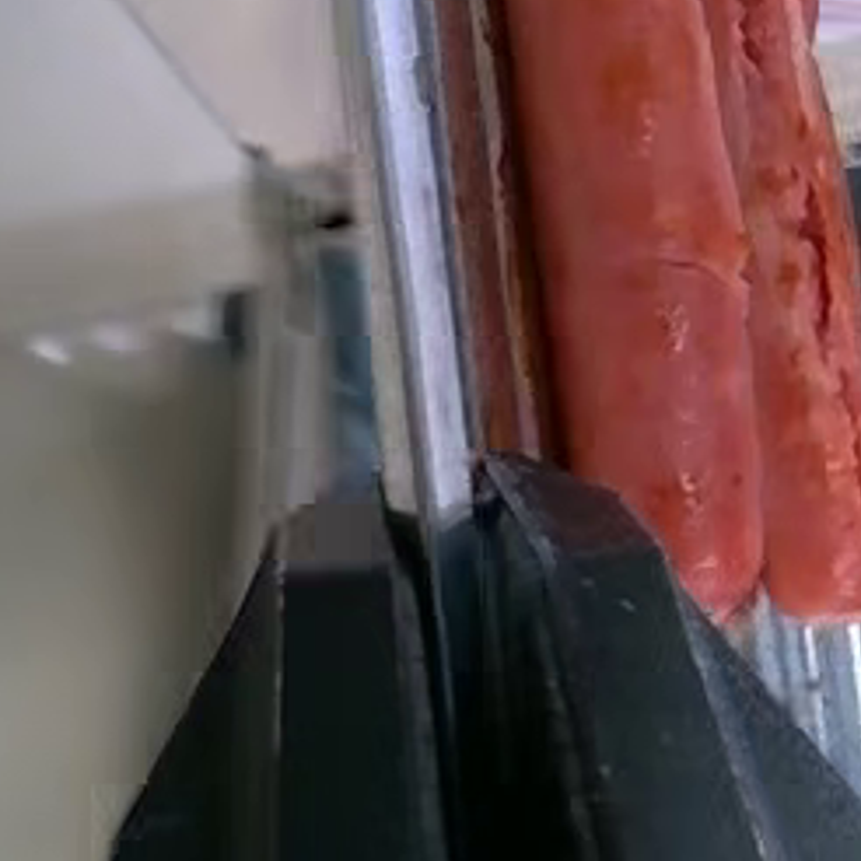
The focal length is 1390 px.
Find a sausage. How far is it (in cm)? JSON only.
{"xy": [631, 197], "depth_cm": 11.4}
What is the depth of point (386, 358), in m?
0.09
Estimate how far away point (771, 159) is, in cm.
15.4
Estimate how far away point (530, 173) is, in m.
0.12
